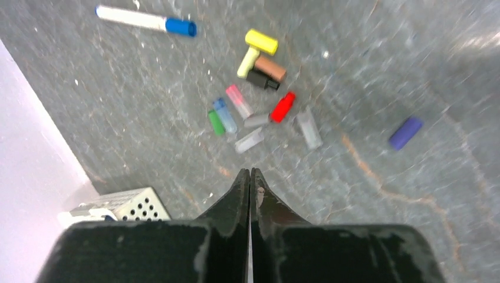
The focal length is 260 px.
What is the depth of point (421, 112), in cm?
21.5
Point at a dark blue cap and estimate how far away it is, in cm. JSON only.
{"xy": [412, 125], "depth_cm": 21.8}
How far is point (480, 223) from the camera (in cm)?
23.3
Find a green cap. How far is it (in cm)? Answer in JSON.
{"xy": [219, 130], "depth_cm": 31.4}
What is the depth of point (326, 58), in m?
0.230
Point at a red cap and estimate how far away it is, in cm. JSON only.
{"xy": [285, 103], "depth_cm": 25.5}
